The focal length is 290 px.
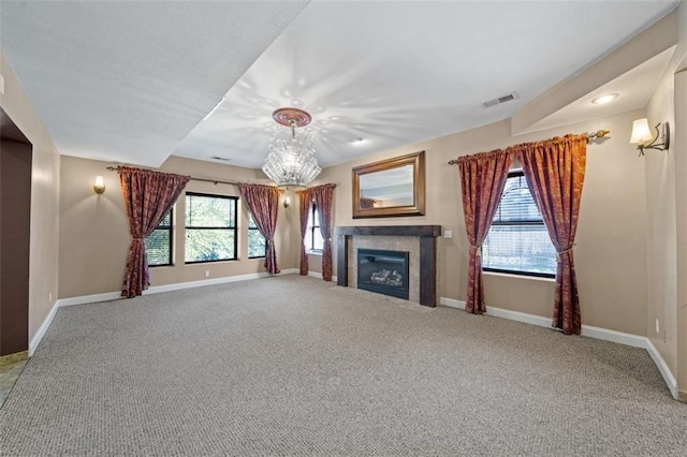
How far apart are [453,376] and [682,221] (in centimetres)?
200

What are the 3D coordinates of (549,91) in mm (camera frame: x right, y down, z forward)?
(2265, -1508, 3145)

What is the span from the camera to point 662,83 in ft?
7.97

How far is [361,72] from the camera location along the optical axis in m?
2.71

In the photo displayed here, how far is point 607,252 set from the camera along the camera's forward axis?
126 inches

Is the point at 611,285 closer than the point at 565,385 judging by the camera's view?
No

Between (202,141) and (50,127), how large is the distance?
1.82 m

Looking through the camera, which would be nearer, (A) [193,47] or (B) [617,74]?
(A) [193,47]

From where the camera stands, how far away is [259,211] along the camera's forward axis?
22.5ft

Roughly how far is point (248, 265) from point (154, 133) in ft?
12.7

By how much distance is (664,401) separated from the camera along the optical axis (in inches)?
80.0

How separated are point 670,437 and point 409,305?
3042 millimetres

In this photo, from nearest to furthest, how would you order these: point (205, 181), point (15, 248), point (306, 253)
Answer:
point (15, 248), point (205, 181), point (306, 253)

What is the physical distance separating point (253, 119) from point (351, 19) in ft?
7.20

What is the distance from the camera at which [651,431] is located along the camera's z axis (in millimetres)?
1746

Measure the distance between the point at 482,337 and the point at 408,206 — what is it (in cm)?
252

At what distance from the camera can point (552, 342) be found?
3.10 m

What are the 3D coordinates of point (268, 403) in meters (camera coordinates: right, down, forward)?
(-0.53, 1.24, 2.02)

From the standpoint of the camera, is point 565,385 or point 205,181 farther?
point 205,181

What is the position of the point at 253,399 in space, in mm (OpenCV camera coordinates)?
(-648, 1238, 2064)

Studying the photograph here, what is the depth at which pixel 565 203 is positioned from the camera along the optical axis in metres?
3.36

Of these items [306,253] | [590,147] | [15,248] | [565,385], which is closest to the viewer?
[565,385]

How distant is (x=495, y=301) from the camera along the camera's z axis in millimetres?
4051
